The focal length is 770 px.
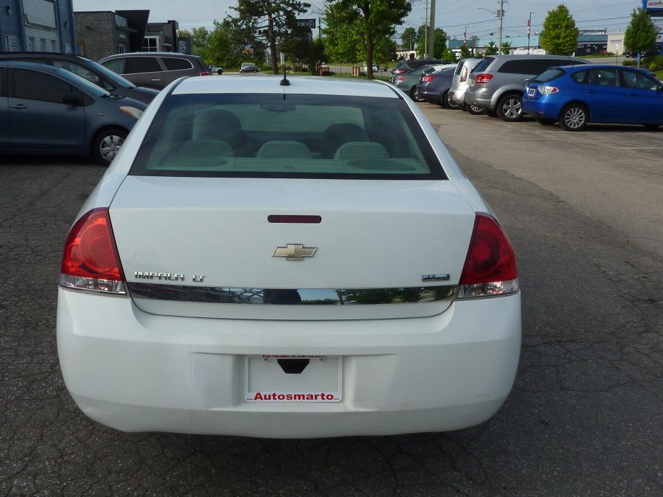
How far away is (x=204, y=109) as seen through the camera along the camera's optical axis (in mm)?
3693

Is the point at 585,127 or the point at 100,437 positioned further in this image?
the point at 585,127

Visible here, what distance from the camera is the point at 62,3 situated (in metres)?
35.8

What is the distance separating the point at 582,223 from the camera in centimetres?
821

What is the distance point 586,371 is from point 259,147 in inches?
85.0

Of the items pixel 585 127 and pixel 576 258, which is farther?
pixel 585 127

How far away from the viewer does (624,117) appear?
18.9 m

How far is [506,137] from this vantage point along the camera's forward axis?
56.5 ft

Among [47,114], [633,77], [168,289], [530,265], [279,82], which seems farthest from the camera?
[633,77]

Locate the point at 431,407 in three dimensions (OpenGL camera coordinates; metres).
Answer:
(0.35, -0.56, -2.74)

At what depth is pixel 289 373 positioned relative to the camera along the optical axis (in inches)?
105

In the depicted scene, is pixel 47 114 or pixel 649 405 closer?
pixel 649 405

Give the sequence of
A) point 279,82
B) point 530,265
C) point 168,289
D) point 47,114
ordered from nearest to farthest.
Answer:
point 168,289
point 279,82
point 530,265
point 47,114

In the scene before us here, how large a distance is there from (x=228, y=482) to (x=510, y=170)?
9.71 metres

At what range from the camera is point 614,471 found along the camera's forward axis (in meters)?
3.22

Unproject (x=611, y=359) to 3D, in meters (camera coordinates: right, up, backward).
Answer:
(1.57, -0.62, -4.43)

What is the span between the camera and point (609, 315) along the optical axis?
5.20 metres

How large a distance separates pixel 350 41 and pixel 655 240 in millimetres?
55488

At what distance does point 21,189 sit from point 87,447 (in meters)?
7.09

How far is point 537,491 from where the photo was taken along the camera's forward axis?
3059 millimetres

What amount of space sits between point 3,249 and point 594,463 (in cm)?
520

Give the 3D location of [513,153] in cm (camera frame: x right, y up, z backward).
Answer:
(330, 174, -1429)

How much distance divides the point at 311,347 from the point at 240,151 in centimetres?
118
